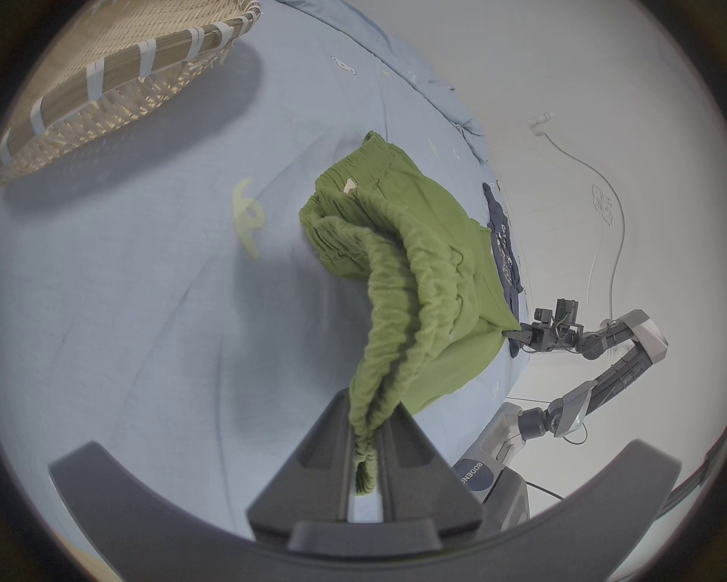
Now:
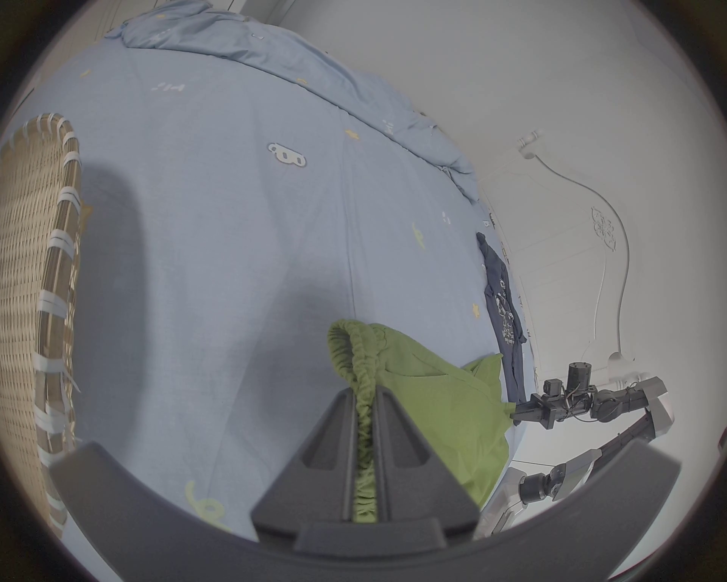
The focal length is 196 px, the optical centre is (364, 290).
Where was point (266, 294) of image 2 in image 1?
[336, 114]
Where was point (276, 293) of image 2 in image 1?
[342, 117]
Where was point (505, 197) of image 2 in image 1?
[512, 168]
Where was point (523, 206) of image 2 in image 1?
[528, 177]
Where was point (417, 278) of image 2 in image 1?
[433, 169]
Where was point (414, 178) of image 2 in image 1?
[431, 117]
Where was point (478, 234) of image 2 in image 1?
[484, 184]
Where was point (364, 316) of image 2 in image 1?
hidden
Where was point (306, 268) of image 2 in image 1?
[360, 117]
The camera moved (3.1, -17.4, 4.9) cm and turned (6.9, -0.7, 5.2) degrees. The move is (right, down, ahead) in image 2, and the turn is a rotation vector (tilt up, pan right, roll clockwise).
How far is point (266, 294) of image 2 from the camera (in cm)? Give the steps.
In image 1: (336, 114)
Lens distortion: too large to triangulate
Depth ~ 14.6 cm
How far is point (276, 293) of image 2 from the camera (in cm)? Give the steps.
In image 1: (342, 117)
Lens distortion: too large to triangulate
Depth ~ 15.1 cm
